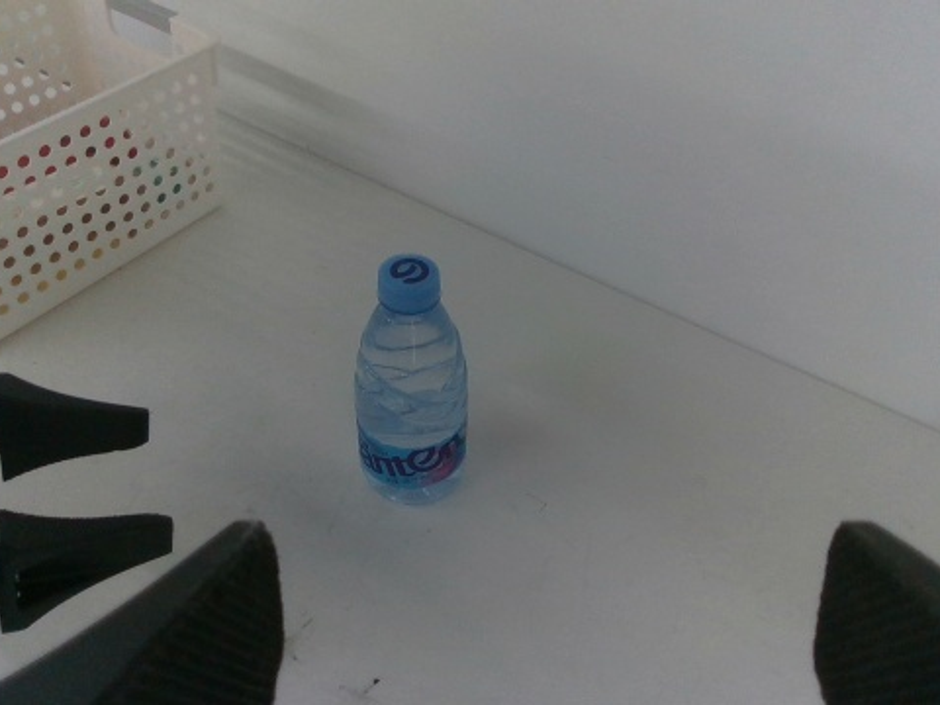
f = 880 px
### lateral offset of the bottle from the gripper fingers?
left 5.5 centimeters

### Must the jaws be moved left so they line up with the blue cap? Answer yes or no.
yes

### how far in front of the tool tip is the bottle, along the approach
33.3 centimeters

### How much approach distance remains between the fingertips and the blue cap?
32.5 centimeters

